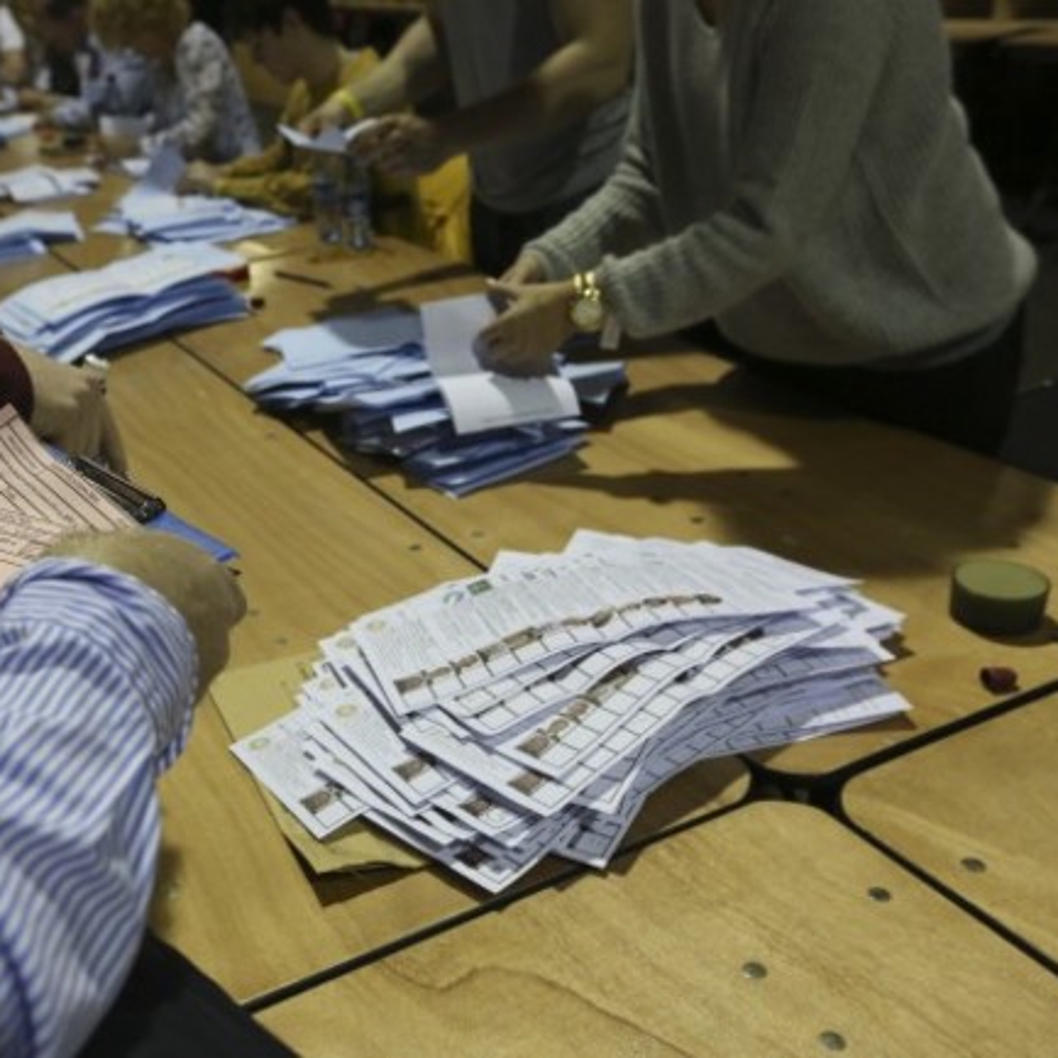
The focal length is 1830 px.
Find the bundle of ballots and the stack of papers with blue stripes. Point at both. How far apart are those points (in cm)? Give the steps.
Bundle of ballots: at (565, 697), depth ≈ 125.9 cm
Stack of papers with blue stripes: at (431, 392), depth ≈ 180.7 cm
Offset across the image ≈ 25.7 cm
Depth offset = 180.7 - 125.9 = 54.8 cm
Straight-line distance = √(offset across the image² + depth offset²) = √(25.7² + 54.8²) = 60.5 cm
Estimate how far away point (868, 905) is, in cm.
113.1
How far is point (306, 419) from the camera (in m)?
1.894
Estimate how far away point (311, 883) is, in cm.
118.3
